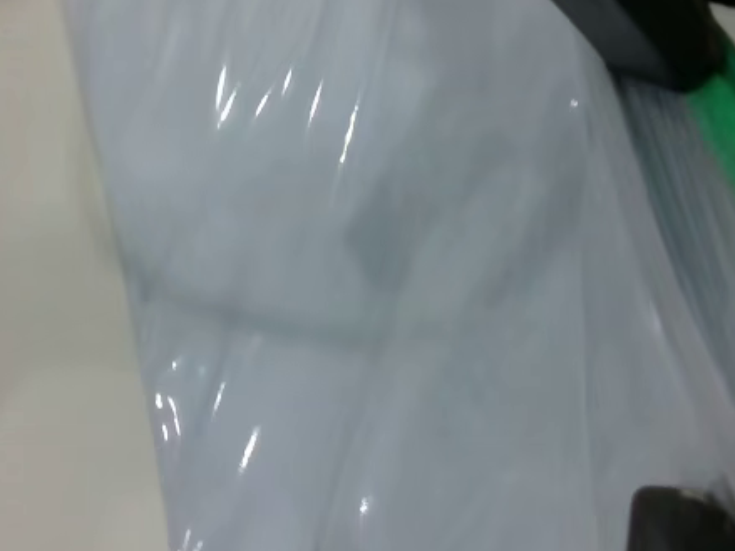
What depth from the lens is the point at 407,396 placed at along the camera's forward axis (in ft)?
0.945

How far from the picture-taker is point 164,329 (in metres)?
0.315

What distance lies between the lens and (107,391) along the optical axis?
317 mm

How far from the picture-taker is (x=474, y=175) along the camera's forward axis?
29.2 cm

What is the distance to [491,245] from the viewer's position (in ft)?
0.941

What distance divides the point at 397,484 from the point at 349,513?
16 mm

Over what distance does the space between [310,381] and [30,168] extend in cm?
12.8

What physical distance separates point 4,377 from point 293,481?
0.107m

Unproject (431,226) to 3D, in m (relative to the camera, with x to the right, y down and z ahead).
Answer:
(0.018, -0.014, 0.295)

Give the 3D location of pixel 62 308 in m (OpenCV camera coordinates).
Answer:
(-0.100, 0.011, 0.329)

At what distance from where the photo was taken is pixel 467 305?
0.287 meters

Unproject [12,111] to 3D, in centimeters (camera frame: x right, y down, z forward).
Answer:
(-12.4, -5.7, 35.3)

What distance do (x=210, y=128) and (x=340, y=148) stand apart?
0.157 ft

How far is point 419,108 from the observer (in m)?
0.302

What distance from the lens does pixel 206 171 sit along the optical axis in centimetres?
32.5

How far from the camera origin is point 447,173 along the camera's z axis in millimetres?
295

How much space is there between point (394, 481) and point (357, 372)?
33mm

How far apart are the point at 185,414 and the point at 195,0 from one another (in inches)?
5.48
